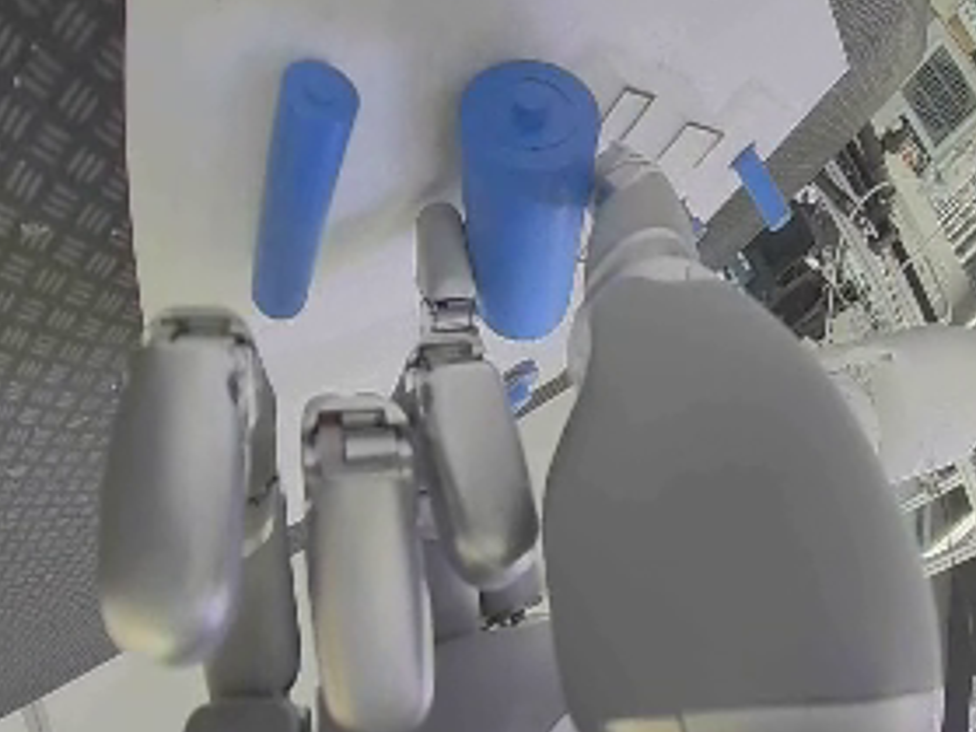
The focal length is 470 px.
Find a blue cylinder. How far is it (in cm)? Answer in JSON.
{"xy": [313, 106], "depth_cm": 7.0}
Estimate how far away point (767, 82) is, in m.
0.218
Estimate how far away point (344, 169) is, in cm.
10.3
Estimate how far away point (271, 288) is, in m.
0.094
